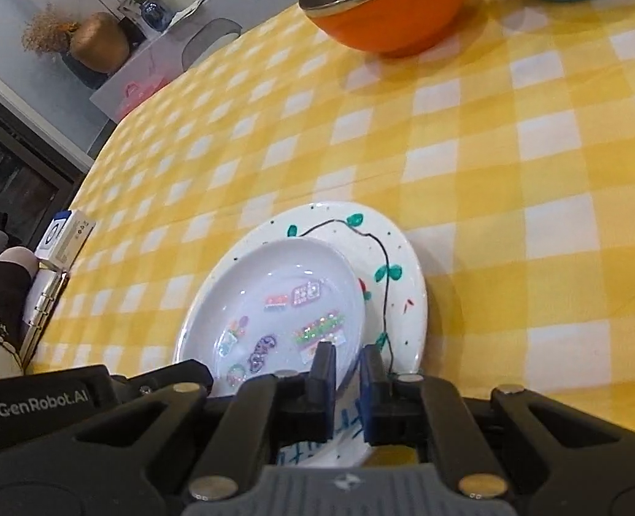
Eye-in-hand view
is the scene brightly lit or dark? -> brightly lit
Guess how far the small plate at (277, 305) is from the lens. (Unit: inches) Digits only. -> 7.1
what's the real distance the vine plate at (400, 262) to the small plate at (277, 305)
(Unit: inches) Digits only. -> 2.0
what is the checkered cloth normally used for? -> covering a table
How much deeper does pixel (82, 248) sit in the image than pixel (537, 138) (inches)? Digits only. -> 12.1
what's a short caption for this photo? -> robot gripper over stacked plates on a checkered tablecloth
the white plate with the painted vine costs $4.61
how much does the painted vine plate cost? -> $4.61
